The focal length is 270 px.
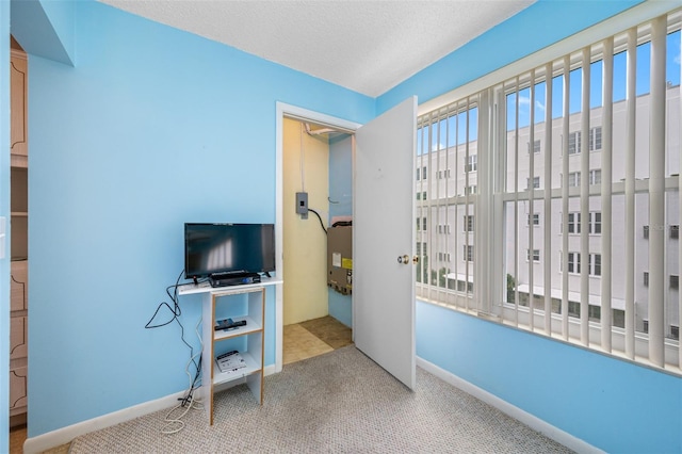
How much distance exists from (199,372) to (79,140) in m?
1.65

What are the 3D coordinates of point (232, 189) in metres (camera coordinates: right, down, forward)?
(-0.82, -0.29, 2.02)

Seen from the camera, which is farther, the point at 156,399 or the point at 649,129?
the point at 156,399

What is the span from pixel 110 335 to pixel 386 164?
2.19 metres

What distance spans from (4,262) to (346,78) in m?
2.43

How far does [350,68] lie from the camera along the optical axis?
228 centimetres

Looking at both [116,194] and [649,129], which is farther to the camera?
[116,194]

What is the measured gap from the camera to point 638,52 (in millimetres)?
1278

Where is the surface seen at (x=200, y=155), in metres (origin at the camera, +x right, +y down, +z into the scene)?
(-0.99, -0.51, 1.89)

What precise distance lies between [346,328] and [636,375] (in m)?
2.36

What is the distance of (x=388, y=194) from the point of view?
2.15 m

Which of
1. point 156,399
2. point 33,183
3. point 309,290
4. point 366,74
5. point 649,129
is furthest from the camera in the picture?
point 309,290

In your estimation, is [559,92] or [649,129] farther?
[559,92]

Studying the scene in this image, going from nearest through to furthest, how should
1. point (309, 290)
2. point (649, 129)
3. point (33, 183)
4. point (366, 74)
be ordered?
point (649, 129) → point (33, 183) → point (366, 74) → point (309, 290)

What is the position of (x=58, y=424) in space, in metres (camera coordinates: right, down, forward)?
(-1.59, 1.11, 1.49)

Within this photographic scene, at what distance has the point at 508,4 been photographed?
161 centimetres

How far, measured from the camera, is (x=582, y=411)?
4.65 feet

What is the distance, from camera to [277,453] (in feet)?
4.63

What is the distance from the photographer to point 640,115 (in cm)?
125

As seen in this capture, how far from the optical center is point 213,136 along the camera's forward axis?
6.34ft

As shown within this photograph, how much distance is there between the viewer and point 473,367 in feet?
6.25

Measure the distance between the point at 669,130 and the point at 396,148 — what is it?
1.36m

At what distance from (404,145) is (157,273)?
1916 mm
